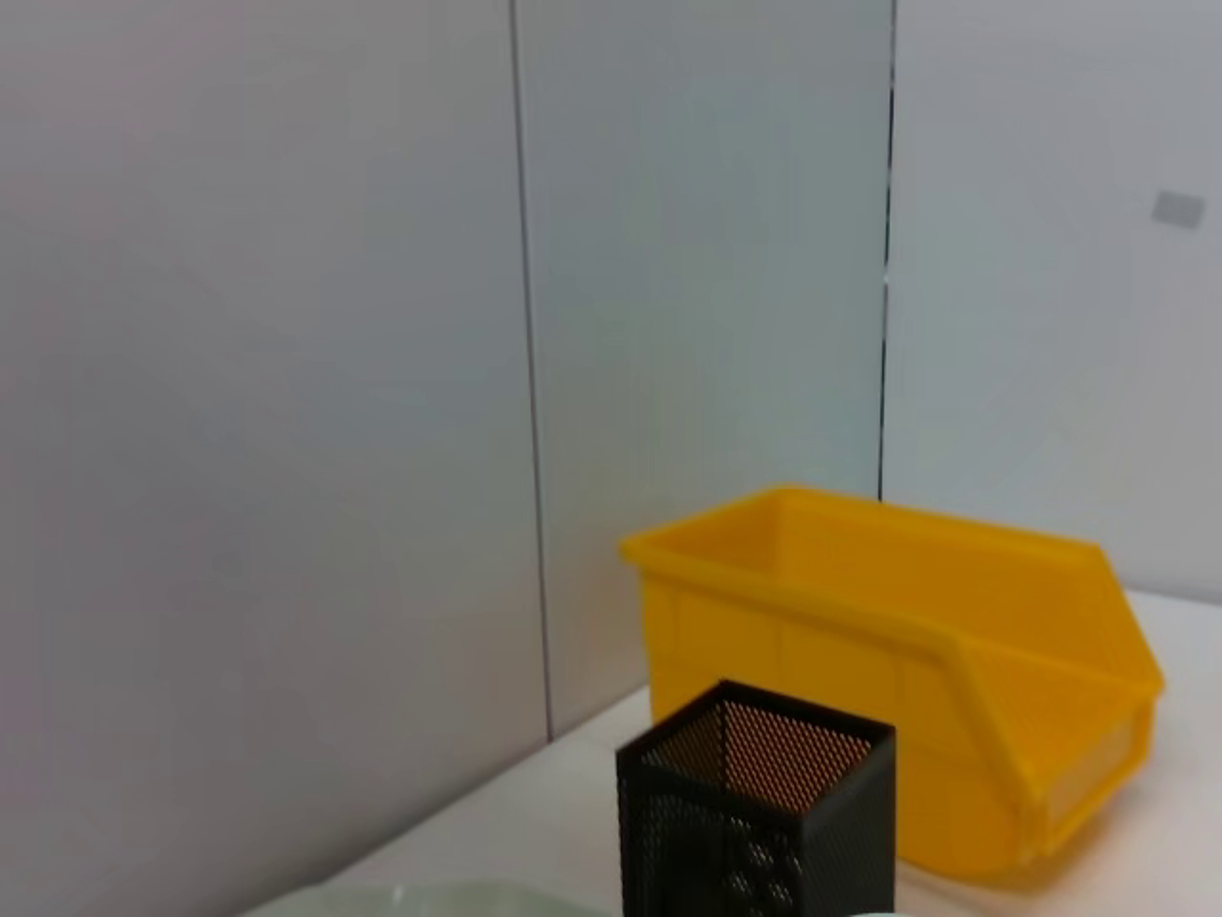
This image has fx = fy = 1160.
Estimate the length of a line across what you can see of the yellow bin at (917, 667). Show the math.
Physical size ≈ 23.7 cm
Opposite edges: (644, 636), (1150, 737)
Apparent size = √((1150 − 644)² + (737 − 636)²) = 516 px
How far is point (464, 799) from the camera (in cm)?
57.9
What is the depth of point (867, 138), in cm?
84.1
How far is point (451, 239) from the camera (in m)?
0.54
